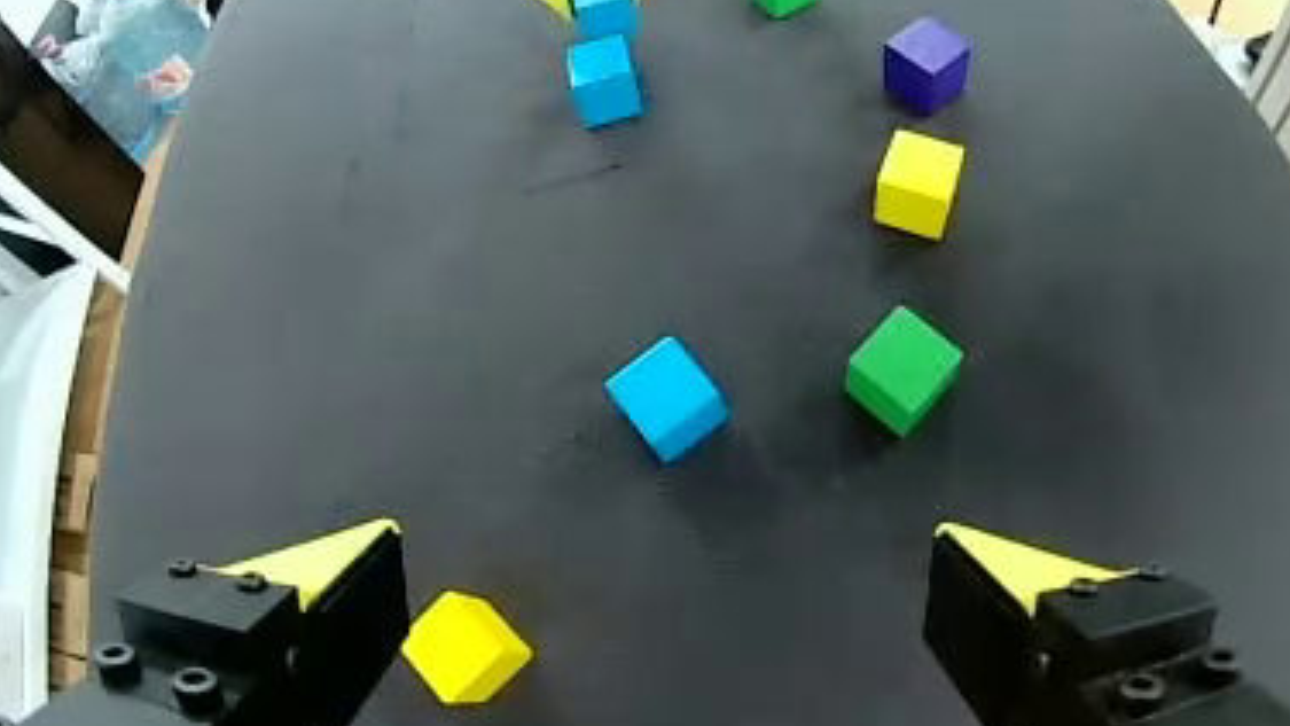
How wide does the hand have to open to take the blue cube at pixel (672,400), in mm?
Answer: 31 millimeters
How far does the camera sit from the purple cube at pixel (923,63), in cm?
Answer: 30.8 centimeters
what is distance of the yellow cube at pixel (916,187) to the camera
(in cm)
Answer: 27.7 centimeters
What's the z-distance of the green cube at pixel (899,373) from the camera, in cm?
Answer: 24.2 centimeters
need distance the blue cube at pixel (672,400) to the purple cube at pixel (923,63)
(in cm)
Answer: 19.0 centimeters
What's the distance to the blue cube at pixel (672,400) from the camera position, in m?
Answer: 0.254 meters
